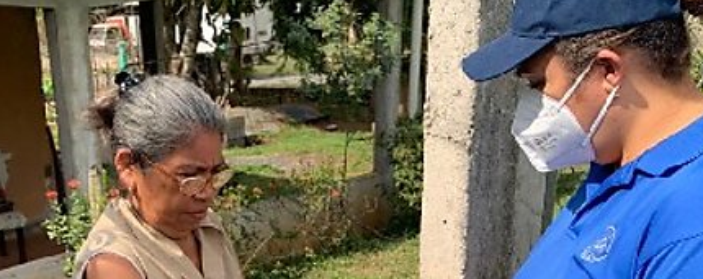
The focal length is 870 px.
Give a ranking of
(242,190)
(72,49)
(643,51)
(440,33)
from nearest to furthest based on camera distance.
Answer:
(643,51) < (440,33) < (72,49) < (242,190)

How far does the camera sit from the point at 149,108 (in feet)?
5.81

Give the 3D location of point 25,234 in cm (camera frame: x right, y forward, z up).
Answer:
(-299, 789, -87)

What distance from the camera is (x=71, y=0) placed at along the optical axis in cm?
578

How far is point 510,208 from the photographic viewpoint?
76.1 inches

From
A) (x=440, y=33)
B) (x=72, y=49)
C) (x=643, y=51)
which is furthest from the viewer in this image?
(x=72, y=49)

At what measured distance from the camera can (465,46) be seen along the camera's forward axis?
5.65 feet

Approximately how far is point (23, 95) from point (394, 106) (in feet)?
11.6

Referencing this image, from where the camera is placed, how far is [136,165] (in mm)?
1805

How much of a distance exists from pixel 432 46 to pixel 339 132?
12.2 metres

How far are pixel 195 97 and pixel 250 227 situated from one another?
5.43 meters

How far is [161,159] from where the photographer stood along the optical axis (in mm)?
1773

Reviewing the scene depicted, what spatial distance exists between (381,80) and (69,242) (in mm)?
3492

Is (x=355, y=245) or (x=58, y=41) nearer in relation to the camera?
(x=58, y=41)

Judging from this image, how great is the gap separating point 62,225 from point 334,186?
8.83ft

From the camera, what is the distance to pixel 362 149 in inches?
468

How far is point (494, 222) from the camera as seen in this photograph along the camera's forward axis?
1896 mm

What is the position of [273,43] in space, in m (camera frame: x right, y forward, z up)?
(-1.22, 13.52, 1.51)

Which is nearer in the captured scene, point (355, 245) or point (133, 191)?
point (133, 191)

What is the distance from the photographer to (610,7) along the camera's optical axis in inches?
50.1

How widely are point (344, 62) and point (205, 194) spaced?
20.8 feet

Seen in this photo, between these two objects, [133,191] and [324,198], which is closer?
[133,191]

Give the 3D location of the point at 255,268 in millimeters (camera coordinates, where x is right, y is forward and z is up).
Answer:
(-781, 7061, -1053)
